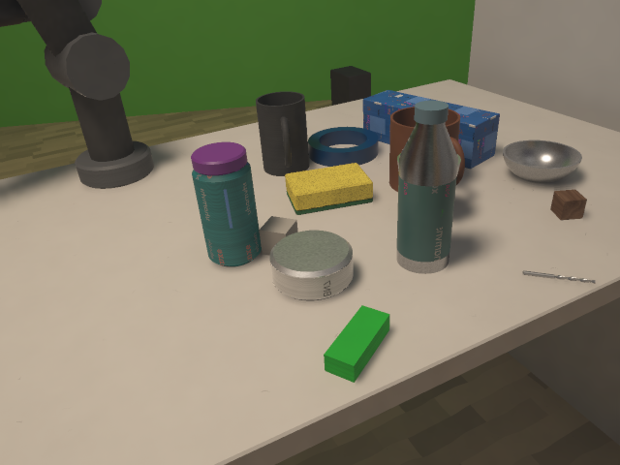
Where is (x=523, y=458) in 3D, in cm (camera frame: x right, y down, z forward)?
(44.8, 47.4, 107.2)

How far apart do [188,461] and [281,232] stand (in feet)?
0.853

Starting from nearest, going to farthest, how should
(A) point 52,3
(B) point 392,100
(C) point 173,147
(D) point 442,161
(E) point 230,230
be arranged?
(D) point 442,161 < (E) point 230,230 < (A) point 52,3 < (B) point 392,100 < (C) point 173,147

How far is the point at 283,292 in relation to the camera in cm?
51.0

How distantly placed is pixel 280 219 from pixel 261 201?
118mm

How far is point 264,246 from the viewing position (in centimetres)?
57.6

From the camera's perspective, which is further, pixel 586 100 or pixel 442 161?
pixel 586 100

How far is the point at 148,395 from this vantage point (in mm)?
415

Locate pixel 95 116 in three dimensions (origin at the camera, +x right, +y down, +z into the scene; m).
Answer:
(-0.304, -0.164, 0.725)

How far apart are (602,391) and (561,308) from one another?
2.514 ft

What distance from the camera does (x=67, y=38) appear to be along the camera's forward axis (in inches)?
26.15

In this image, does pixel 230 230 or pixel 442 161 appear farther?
pixel 230 230

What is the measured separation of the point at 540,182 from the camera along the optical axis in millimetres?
679

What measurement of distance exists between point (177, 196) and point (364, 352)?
0.413 meters

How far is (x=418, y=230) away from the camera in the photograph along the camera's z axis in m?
0.506

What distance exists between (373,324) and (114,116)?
20.13 inches

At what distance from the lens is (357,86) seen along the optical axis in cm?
273.0

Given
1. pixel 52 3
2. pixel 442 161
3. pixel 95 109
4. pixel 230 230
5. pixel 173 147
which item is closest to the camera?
pixel 442 161

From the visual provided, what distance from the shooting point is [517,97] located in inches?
41.84

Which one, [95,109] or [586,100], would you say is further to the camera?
[586,100]

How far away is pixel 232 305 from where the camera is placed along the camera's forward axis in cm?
50.7

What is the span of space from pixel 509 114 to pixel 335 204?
17.80 inches

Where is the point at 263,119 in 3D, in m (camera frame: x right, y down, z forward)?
(-0.066, -0.160, 0.724)
